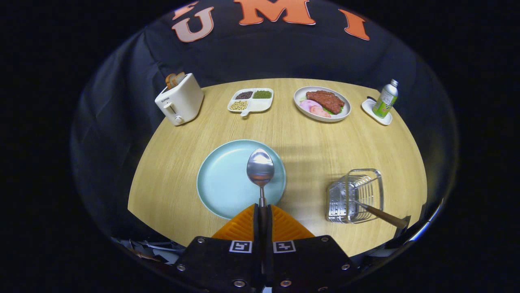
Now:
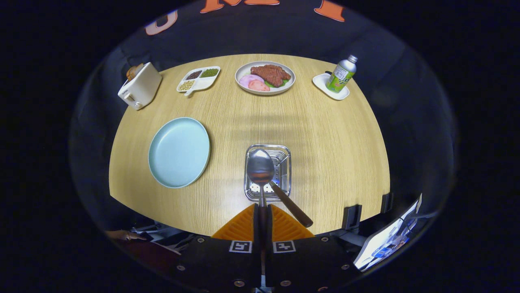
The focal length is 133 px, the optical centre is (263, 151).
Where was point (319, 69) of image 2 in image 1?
[362, 95]
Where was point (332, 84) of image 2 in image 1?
[380, 109]
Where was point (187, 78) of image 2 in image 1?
[236, 97]
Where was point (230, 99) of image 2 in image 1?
[294, 124]
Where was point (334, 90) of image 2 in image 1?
[381, 115]
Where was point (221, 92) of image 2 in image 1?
[281, 117]
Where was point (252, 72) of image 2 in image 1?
[308, 97]
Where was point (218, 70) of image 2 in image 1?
[271, 92]
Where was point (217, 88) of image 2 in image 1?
[276, 112]
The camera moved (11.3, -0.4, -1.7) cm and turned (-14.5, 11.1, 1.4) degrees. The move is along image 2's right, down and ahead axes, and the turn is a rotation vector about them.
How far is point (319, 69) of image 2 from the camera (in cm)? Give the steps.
Match in image 1: (362, 95)
Lens distortion: too large to triangulate
Depth ≈ 43.0 cm
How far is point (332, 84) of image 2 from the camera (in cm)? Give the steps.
Match in image 1: (380, 109)
Lens distortion: too large to triangulate
Depth ≈ 33.9 cm
